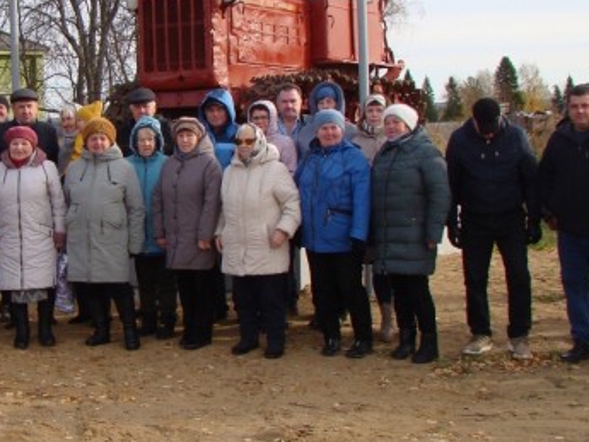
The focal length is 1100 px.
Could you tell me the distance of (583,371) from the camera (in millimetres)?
7362

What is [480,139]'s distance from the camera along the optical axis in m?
7.61

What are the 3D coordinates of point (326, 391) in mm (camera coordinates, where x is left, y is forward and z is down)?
(-194, 6958, 1062)

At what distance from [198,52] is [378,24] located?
3.77 m

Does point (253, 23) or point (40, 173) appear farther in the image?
point (253, 23)

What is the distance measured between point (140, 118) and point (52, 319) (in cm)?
173

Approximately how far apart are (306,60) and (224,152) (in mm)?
5868

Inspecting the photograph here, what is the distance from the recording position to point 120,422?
20.4ft

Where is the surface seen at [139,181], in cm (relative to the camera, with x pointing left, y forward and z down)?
(118, 829, -30)

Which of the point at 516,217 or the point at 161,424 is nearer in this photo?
the point at 161,424

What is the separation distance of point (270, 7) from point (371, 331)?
6360mm

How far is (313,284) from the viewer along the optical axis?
8.00m

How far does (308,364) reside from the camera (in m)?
7.65

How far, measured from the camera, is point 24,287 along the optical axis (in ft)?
26.6

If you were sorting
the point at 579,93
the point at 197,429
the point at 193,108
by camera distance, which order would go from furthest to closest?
the point at 193,108 → the point at 579,93 → the point at 197,429

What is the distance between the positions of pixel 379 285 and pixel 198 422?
2549 millimetres

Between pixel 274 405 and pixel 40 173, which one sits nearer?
pixel 274 405

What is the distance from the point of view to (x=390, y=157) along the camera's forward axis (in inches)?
301

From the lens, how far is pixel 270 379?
7.25 metres

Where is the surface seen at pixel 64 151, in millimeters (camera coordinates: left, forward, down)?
(2050, 9625, -623)

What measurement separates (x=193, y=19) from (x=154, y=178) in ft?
14.7

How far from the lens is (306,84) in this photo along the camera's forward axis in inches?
499

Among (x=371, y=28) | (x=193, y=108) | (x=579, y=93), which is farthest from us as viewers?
(x=371, y=28)
